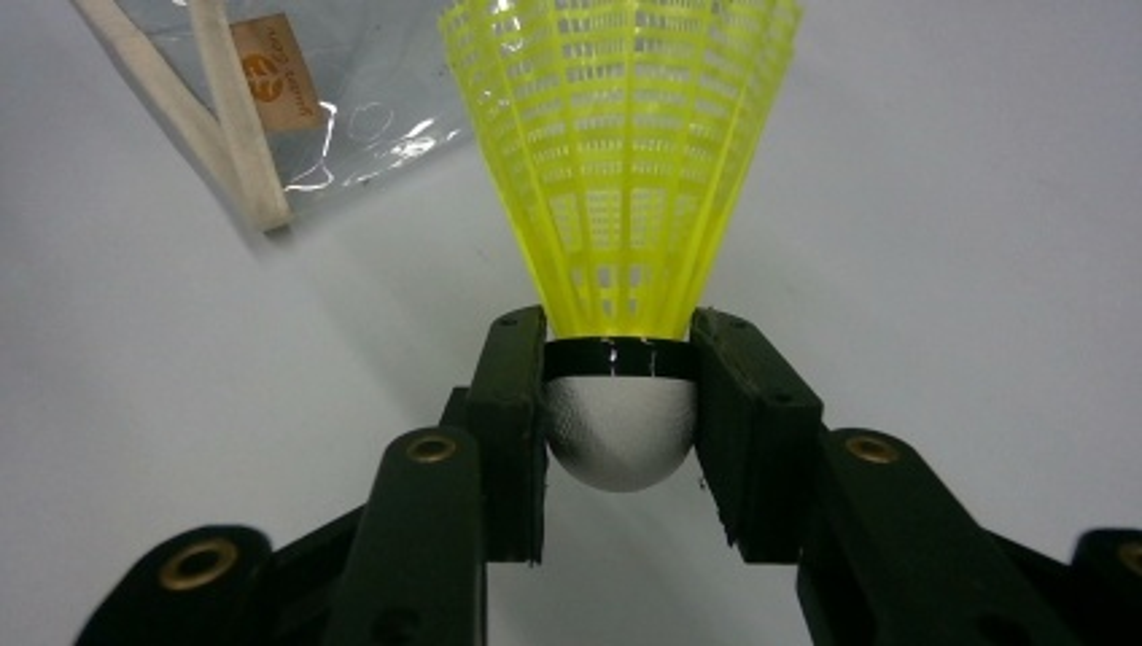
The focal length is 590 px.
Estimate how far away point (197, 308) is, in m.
0.16
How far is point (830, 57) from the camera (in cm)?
22.4
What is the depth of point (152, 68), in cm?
19.7
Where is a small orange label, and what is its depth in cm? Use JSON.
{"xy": [284, 92], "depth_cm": 16.9}
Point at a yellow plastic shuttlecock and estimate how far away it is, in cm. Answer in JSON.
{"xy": [620, 87], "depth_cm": 7.3}
